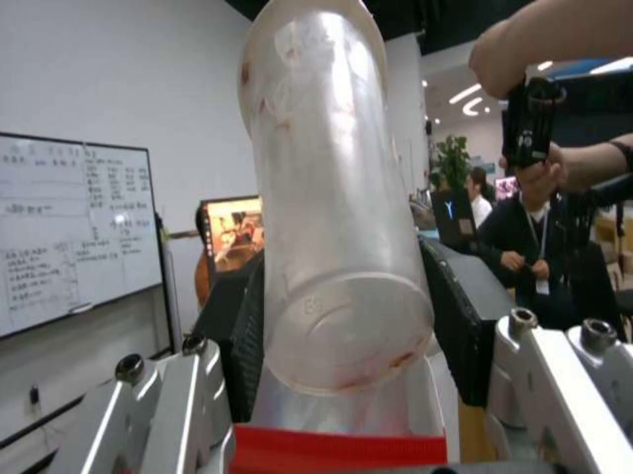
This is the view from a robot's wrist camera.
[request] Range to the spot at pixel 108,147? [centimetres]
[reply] 236.6 cm
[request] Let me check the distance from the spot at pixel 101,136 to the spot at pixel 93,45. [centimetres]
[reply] 51.6 cm
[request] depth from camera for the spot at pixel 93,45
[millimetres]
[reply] 2405 mm
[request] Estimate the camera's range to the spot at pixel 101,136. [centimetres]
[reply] 242.1 cm
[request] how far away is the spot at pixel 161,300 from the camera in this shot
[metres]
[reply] 3.055 m
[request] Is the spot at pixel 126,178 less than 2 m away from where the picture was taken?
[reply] No
